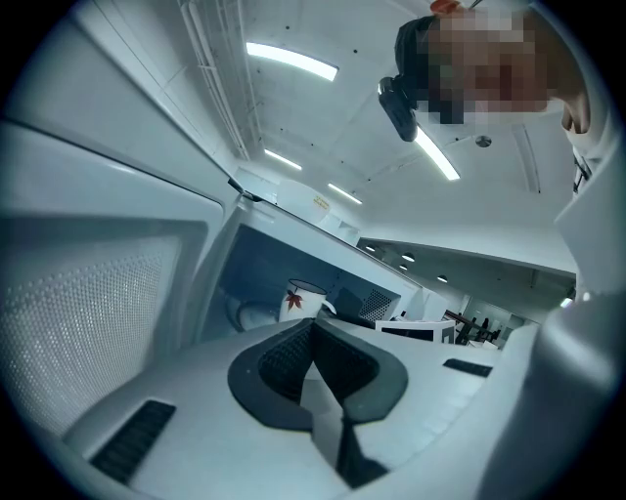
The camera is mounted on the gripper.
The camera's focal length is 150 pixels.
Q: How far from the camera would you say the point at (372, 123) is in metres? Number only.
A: 2.35
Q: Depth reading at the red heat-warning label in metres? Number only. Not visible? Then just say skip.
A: skip
